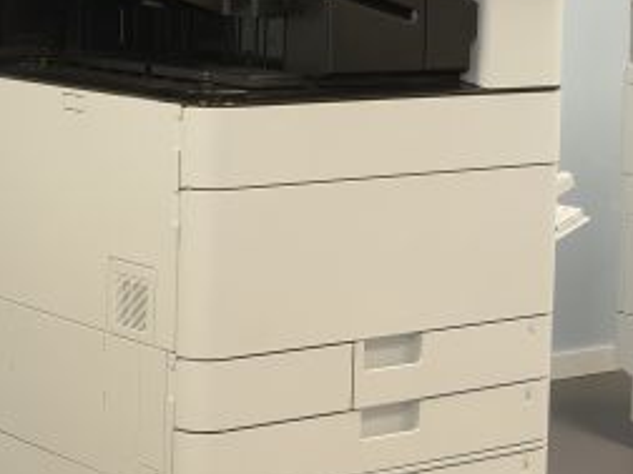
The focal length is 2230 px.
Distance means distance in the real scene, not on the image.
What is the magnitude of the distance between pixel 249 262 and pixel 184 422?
0.22m

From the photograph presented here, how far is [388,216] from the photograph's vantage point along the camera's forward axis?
2949mm

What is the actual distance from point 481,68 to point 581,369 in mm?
2001

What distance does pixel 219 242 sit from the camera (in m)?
2.77

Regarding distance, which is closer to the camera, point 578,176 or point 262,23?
point 262,23

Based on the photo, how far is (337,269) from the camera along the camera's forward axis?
2899mm

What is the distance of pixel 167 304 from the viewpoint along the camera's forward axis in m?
2.81

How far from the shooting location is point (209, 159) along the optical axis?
9.02 feet

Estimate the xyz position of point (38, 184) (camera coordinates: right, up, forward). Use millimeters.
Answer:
(-380, 73, 3045)

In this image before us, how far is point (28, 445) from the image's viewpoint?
311 centimetres

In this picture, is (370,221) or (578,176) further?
(578,176)

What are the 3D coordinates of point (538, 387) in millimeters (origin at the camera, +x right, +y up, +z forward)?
(312, -213, 3191)

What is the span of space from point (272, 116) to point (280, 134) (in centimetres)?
3

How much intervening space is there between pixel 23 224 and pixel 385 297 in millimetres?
518

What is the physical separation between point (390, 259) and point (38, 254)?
0.49 meters

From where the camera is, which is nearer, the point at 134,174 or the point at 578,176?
the point at 134,174

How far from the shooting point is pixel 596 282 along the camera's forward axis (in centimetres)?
500

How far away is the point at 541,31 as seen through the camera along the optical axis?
3108mm

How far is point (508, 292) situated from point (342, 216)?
0.34m

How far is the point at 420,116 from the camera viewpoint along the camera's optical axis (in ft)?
9.70

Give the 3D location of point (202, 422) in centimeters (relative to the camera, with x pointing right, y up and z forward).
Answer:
(-14, -23, 280)
